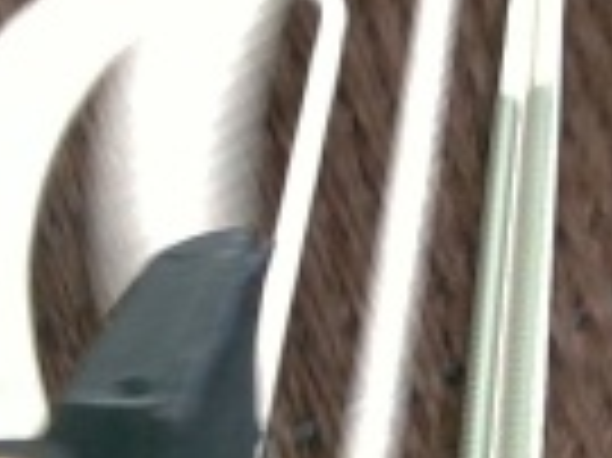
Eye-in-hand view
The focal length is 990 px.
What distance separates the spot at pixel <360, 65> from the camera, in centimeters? 27.8
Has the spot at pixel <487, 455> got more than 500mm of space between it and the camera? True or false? False.
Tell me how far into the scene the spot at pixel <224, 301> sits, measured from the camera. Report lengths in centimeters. 8.8
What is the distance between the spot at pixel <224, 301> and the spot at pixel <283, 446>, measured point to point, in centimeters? 14.7
